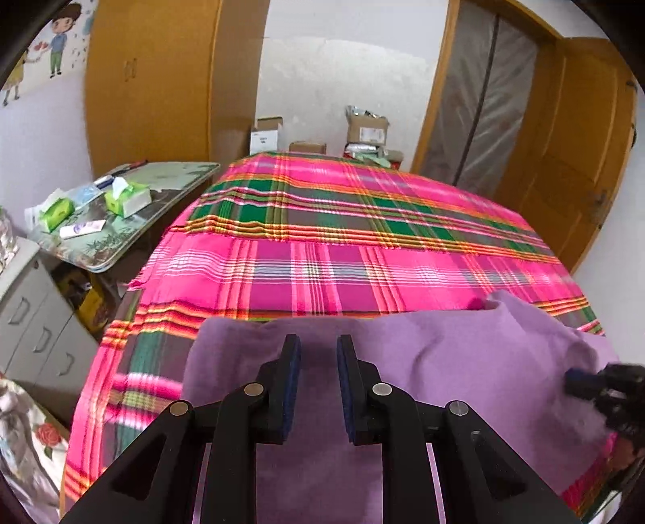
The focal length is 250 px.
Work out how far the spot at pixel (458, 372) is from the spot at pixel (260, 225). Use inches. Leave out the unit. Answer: 9.9
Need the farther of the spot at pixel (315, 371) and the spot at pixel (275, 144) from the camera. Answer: spot at pixel (275, 144)
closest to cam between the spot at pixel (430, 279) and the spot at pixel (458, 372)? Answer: spot at pixel (458, 372)
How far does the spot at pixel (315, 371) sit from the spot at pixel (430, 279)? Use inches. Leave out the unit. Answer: 7.7
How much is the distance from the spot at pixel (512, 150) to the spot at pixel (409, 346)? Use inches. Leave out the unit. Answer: 82.3
